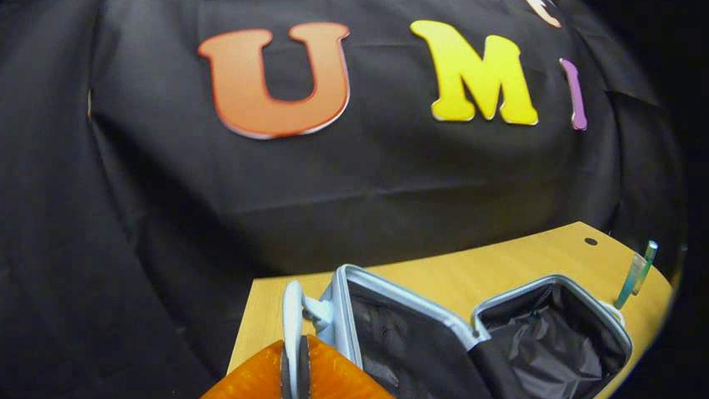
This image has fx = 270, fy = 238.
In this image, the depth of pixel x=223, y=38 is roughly 39.9 cm.
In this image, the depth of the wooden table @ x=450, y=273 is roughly 51.6 cm.
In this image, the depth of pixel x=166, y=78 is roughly 37.8 cm.
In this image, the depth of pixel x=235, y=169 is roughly 45.7 cm.
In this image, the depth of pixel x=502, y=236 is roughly 62.7 cm.
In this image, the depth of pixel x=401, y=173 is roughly 53.0 cm.
